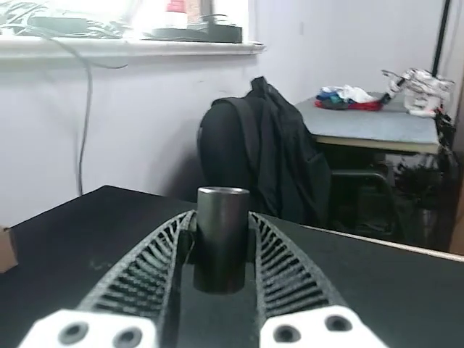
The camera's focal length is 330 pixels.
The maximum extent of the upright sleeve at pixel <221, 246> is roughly 3.9 cm.
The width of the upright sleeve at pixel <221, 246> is 1.9 cm.
